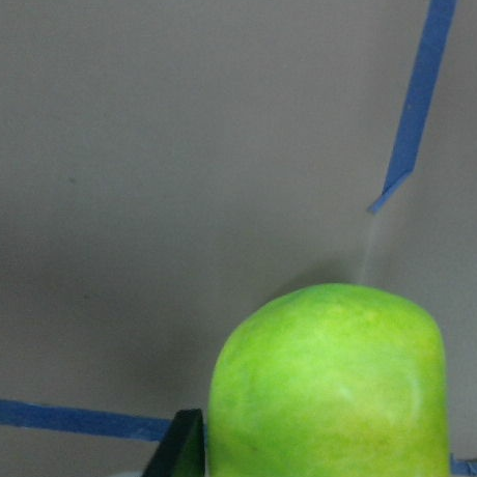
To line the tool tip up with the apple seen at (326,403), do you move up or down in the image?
up
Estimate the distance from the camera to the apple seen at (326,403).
roughly 5.6 inches
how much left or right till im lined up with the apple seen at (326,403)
left: 0.3 inches
